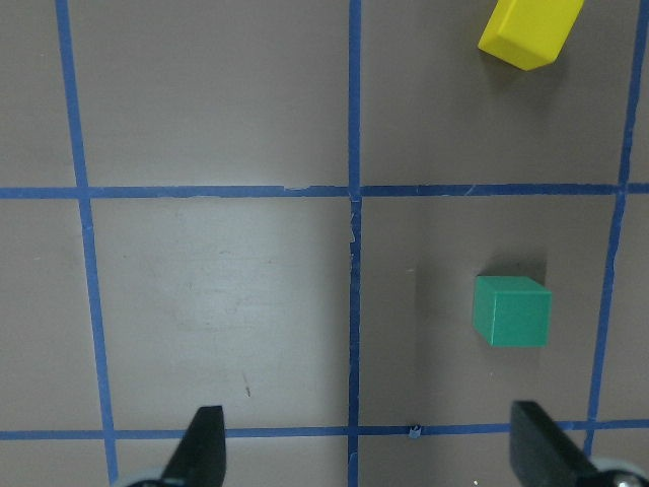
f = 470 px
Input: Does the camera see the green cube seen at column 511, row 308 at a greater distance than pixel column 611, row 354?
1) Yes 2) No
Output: 2) No
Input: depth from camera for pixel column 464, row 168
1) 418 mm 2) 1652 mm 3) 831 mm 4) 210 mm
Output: 1) 418 mm
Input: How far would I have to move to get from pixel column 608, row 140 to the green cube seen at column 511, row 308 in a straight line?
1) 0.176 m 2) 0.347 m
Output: 1) 0.176 m
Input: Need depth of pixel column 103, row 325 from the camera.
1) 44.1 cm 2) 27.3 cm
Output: 1) 44.1 cm
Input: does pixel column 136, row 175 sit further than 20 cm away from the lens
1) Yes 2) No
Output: 1) Yes
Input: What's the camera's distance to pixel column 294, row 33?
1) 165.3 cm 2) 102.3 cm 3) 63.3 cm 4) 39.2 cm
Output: 4) 39.2 cm
